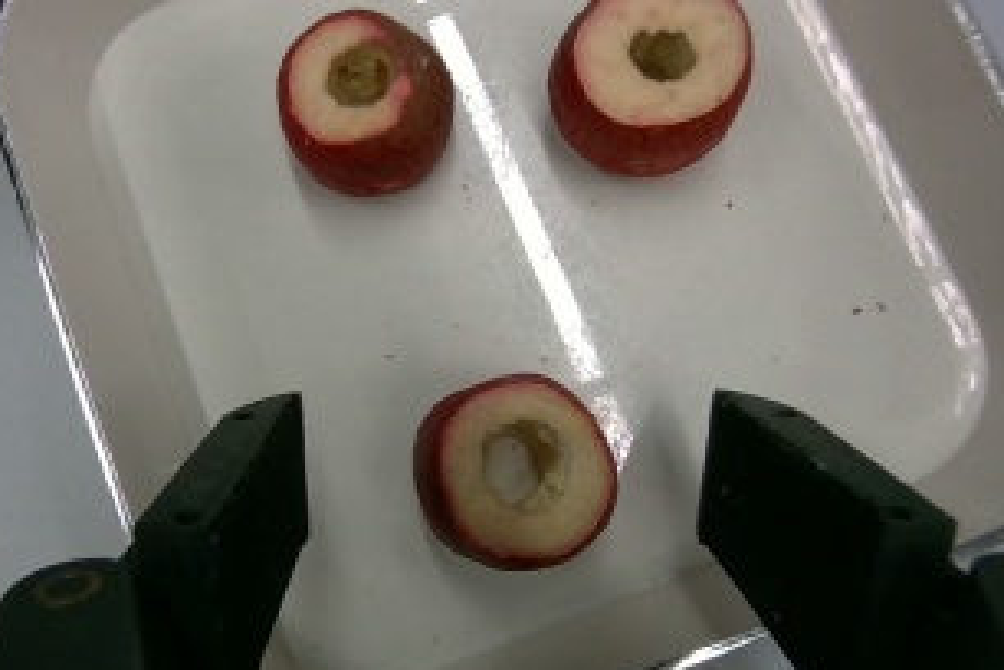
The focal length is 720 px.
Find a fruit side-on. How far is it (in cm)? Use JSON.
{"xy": [651, 57], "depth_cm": 11.2}
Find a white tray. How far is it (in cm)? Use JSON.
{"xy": [848, 274], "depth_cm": 12.2}
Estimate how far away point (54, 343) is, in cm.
13.3
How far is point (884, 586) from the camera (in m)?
0.06
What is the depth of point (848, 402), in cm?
12.0
